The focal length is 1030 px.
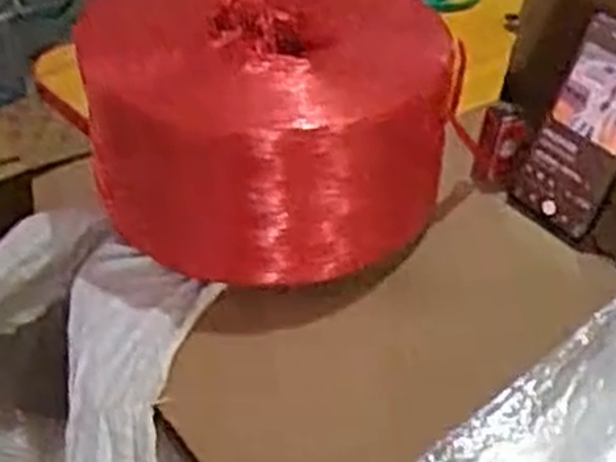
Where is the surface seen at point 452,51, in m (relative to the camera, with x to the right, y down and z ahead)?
(0.099, -0.123, 0.705)

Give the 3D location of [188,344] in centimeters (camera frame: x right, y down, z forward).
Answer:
(-7.7, 7.3, 66.6)

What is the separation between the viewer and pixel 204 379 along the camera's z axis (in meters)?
0.666

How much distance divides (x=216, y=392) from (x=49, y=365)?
0.850ft

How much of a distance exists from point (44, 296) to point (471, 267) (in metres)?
0.305

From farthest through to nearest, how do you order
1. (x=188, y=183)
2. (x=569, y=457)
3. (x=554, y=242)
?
(x=554, y=242) > (x=188, y=183) > (x=569, y=457)

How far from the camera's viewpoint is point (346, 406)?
2.221 ft

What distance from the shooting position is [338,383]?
2.219ft

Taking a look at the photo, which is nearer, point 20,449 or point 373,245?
point 373,245

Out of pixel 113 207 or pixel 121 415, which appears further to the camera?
pixel 113 207

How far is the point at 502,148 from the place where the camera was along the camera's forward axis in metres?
0.790

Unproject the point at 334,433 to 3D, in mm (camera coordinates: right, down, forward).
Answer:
(18, 133, 676)

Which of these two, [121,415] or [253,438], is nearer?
[121,415]

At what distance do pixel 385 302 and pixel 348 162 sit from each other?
0.107m

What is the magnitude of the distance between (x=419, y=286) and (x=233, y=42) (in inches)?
8.37

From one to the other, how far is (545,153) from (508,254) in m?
0.086

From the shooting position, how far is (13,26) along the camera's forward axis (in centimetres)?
217.1

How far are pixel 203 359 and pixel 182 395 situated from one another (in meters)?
0.026

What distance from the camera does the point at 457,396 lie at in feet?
2.224

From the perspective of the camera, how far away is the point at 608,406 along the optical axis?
0.619 metres

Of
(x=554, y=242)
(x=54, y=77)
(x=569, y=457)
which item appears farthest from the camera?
(x=54, y=77)

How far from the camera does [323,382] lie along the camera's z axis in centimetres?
67.7

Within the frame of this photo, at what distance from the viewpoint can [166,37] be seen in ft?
2.375
